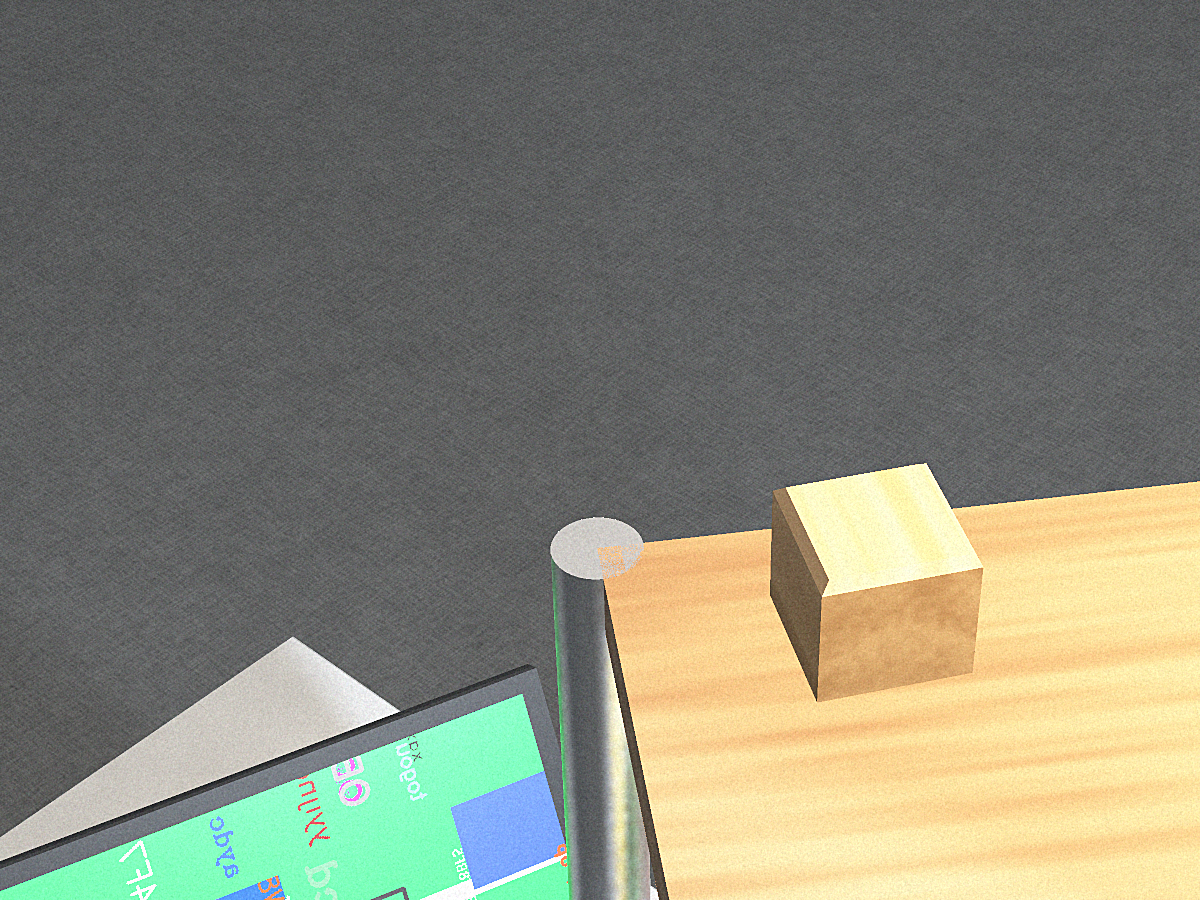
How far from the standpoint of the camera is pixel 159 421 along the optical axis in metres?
2.46

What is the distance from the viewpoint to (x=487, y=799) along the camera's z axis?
3.113 ft

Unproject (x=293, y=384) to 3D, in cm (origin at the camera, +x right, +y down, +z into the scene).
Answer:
(-32.8, -7.0, 250.0)

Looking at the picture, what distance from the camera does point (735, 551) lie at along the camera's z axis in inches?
14.10

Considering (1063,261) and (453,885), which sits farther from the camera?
(1063,261)

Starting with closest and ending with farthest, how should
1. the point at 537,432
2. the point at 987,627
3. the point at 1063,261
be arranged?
the point at 987,627
the point at 537,432
the point at 1063,261

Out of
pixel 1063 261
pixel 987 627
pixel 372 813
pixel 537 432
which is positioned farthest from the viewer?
pixel 1063 261

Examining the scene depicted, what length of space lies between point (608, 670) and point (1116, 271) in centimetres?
234.1

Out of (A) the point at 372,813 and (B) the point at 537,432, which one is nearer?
(A) the point at 372,813

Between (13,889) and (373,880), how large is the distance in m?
0.14

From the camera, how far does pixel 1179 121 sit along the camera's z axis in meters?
2.87

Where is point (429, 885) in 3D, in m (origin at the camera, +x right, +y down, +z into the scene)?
(-0.069, 0.175, 0.942)

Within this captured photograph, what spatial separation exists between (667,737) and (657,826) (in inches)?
0.65

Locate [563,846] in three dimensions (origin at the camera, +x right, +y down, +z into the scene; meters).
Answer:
(-0.015, 0.163, 0.963)

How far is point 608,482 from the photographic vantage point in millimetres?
2359

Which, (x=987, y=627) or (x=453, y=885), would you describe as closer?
(x=987, y=627)

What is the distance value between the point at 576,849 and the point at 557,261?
2289mm

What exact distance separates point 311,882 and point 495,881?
0.253 feet

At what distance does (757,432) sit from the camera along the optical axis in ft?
7.92

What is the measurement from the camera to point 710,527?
2302 millimetres

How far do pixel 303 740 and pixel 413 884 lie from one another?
260 millimetres

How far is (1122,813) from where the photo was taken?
0.32 metres

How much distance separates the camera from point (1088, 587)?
35.0 cm
